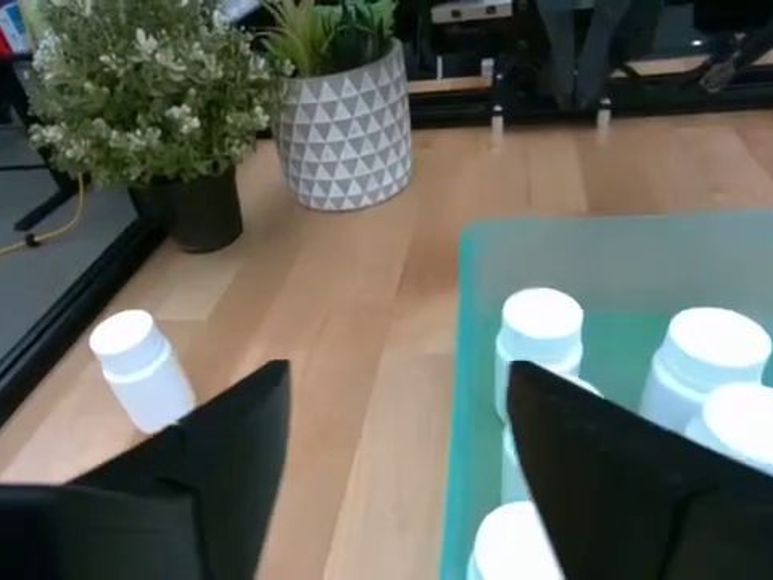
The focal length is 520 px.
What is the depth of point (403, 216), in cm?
47.4
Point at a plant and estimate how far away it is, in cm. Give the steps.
Pixel: (157, 95)
Endpoints: (31, 92), (279, 92)
Size in pixels = 279 - 31 = 248 px
Physical size ≈ 18.0 cm
Depth = focal length · physical size / size in pixels = 520 · 18.0 / 248 = 37.7 cm
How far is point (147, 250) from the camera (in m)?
0.492
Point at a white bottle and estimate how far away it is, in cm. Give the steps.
Pixel: (543, 313)
Endpoints: (496, 355), (582, 355)
Size in pixels = 582 - 496 = 86 px
Physical size ≈ 3.9 cm
Depth = focal length · physical size / size in pixels = 520 · 3.9 / 86 = 23.6 cm
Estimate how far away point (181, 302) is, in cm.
42.7
